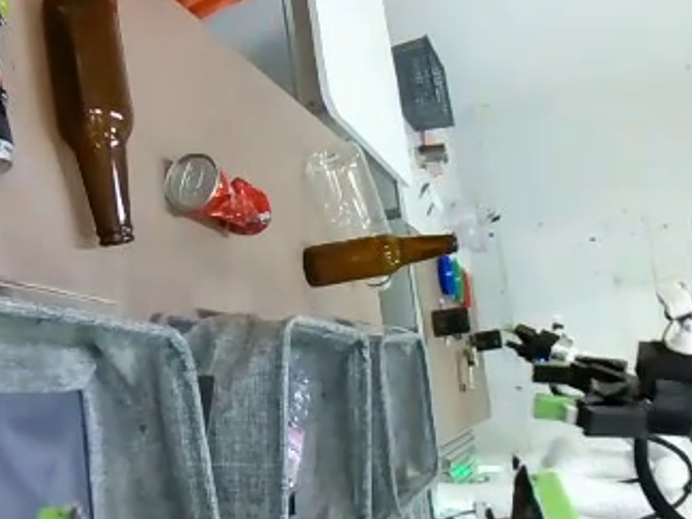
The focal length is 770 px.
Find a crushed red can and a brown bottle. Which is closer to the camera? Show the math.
Crushed red can: at (201, 193), depth ~ 66.2 cm
Brown bottle: at (92, 107), depth ~ 51.3 cm
Compare the depths: 51.3 < 66.2
Answer: brown bottle
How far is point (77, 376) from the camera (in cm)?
49.7
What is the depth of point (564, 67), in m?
3.393
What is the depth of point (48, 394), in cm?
47.2
